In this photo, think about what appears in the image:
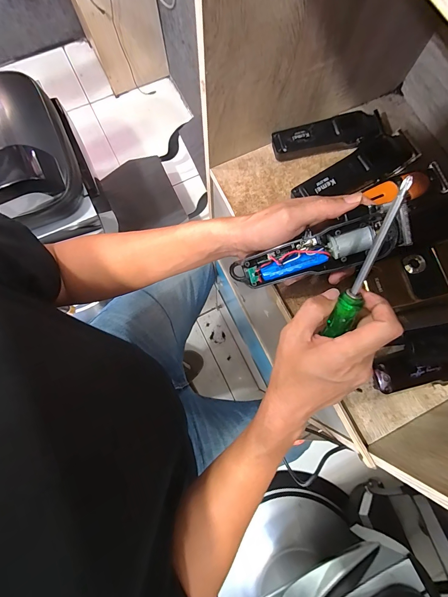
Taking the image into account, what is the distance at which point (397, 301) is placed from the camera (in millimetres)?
328

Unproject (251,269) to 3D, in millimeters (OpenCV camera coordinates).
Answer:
(28, -30, 312)

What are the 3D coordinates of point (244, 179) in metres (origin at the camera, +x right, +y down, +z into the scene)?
(0.026, -0.155, 0.390)

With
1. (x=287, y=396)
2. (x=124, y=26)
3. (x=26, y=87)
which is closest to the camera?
(x=287, y=396)

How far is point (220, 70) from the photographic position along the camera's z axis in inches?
10.54

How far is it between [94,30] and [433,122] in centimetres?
140.1

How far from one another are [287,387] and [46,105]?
933 mm

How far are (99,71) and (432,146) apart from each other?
162.8 centimetres

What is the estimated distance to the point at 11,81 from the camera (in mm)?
777

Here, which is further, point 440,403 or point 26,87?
point 26,87

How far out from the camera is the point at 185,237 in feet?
1.138

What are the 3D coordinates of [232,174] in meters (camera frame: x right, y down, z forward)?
(0.011, -0.162, 0.390)

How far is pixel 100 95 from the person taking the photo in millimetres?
1437

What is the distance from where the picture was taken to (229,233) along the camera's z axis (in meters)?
0.325

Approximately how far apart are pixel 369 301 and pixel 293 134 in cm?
23.3

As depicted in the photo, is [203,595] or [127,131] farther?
[127,131]

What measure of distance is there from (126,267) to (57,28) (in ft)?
5.718

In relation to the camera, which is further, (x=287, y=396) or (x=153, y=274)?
(x=153, y=274)

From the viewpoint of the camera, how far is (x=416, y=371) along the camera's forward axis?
12.64 inches

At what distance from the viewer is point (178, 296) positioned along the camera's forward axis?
2.220 ft

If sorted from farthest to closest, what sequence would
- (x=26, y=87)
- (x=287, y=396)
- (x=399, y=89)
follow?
(x=26, y=87) → (x=399, y=89) → (x=287, y=396)

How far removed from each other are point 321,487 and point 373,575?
0.475 metres

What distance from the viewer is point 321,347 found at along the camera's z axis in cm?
26.6
